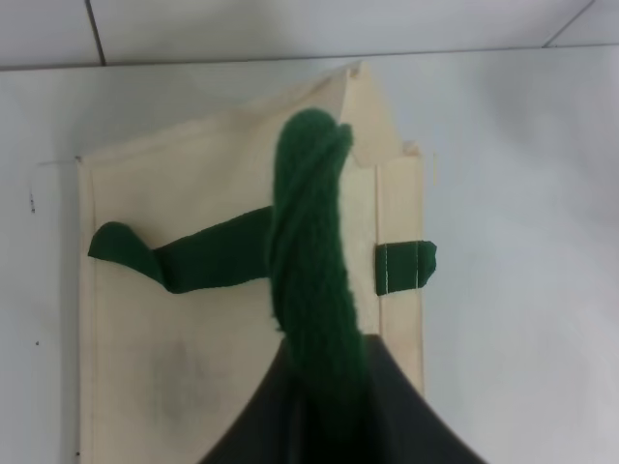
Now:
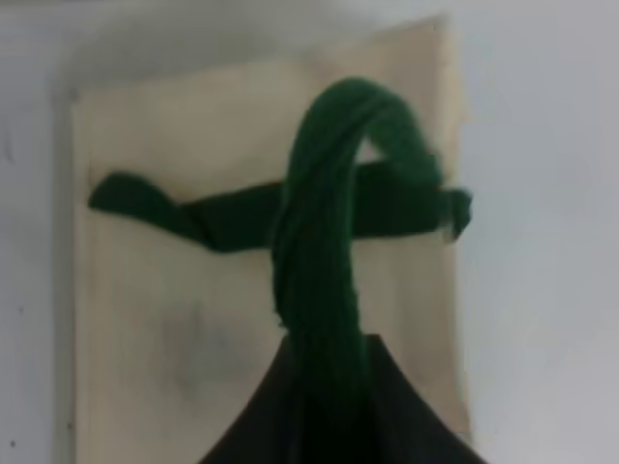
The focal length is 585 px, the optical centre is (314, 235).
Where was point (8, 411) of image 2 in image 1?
[12, 431]
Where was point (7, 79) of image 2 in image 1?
[25, 128]
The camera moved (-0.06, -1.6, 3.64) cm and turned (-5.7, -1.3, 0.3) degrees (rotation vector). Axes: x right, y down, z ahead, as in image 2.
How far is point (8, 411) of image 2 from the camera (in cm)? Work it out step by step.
Match in image 1: (12, 431)
Lens distortion: small
Without the rotation = (12, 431) rotated by (5.7, 1.3, -0.3) degrees = (37, 368)
Shift in y = 368 - 411 = -43 px
Pixels from centre = 368 - 235 = 133 px
Depth = (focal length * move down - pixels from centre * move ahead) / shift = (585 * (-1.6) - 133 * 3.64) / (-43) = (-936 - 484.12) / (-43) = -1420.12 / (-43) = 33.0 cm
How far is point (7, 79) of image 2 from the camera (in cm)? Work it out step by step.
Match in image 1: (25, 128)
Lens distortion: small
Without the rotation = (25, 128) rotated by (5.7, 1.3, -0.3) degrees = (34, 70)
Shift in x = 34 - 7 = 27 px
Pixels from centre = 34 - 314 = -280 px
Depth = (focal length * move right - pixels from centre * move ahead) / shift = (585 * (-0.06) - (-280) * 3.64) / 27 = (-35.1 - (-1019.2)) / 27 = 984.1 / 27 = 36.4 cm
